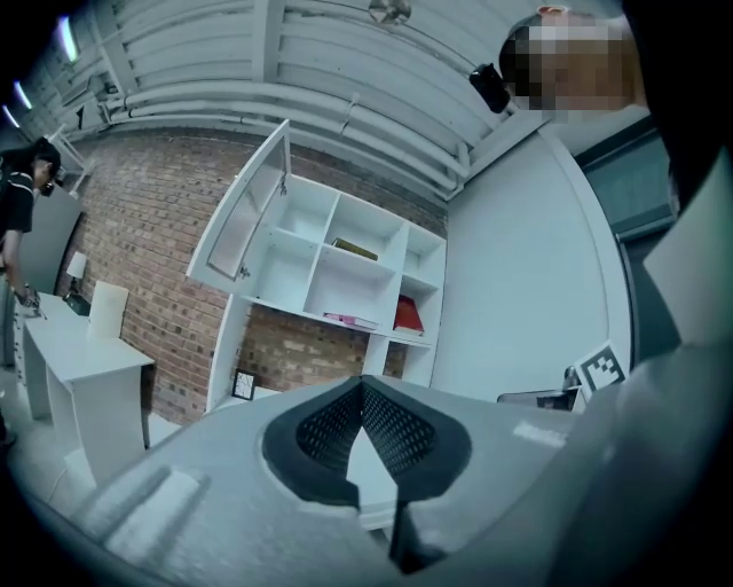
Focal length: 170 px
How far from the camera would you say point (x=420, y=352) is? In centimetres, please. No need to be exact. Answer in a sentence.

Point (x=420, y=352) has a depth from the camera of 93 cm.

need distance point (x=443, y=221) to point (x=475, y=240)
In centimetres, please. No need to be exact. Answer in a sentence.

From point (x=443, y=221) to point (x=475, y=240) it is 45 cm.

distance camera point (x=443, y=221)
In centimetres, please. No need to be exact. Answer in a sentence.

Looking through the camera, point (x=443, y=221) is about 151 cm away.

